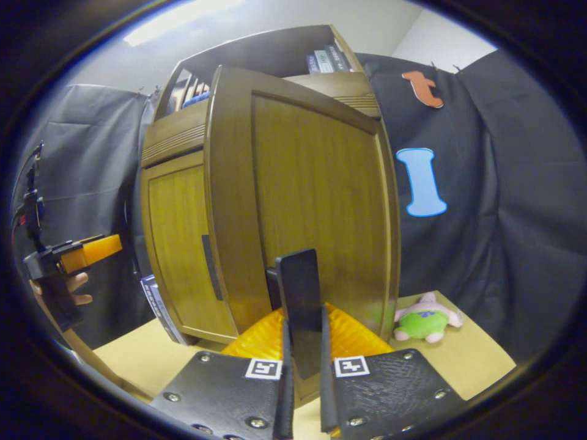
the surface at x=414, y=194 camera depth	64.0 cm
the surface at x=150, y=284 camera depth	41.1 cm
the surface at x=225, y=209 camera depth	13.7 cm
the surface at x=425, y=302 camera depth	46.9 cm
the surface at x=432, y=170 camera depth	61.7 cm
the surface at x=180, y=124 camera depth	35.0 cm
